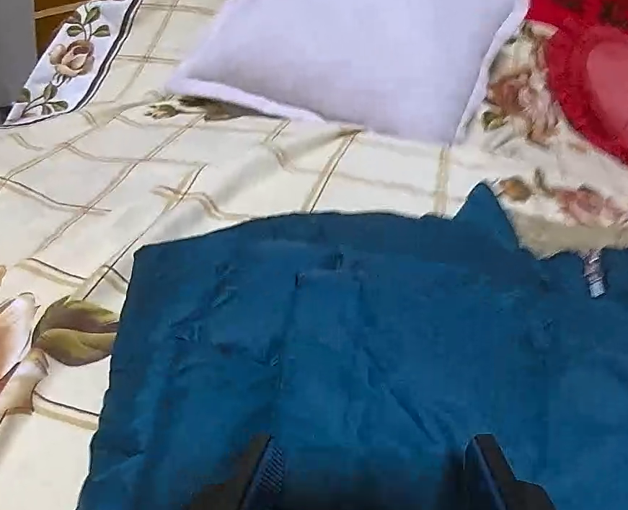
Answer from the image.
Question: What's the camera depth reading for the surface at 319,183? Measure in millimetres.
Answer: ~402 mm

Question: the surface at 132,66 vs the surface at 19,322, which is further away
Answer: the surface at 132,66

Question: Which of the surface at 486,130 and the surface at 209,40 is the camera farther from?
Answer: the surface at 486,130

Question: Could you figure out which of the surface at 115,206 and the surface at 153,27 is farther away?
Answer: the surface at 153,27

